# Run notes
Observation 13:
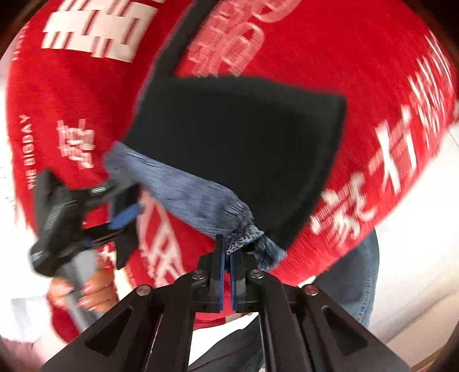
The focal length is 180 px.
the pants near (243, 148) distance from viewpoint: 142mm
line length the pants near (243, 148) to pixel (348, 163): 85mm
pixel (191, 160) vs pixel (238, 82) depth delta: 40mm
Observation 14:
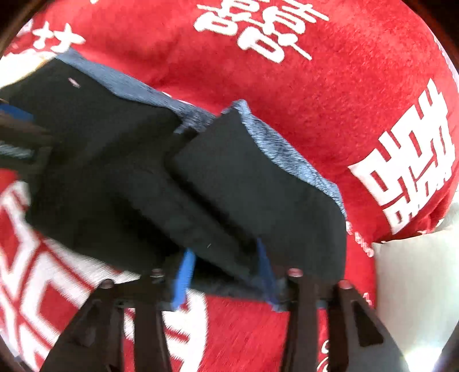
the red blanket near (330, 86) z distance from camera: 173mm
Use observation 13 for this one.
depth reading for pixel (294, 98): 109mm
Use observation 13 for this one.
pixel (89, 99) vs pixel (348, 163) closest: pixel (348, 163)
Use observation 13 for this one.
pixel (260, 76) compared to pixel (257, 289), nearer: pixel (257, 289)
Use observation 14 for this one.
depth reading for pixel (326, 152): 248mm
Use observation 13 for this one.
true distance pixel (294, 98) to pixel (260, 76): 36mm
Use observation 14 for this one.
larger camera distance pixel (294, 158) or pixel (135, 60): pixel (135, 60)
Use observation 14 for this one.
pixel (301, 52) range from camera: 154mm
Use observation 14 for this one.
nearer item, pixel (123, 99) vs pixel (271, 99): pixel (123, 99)
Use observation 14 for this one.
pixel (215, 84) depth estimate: 228mm
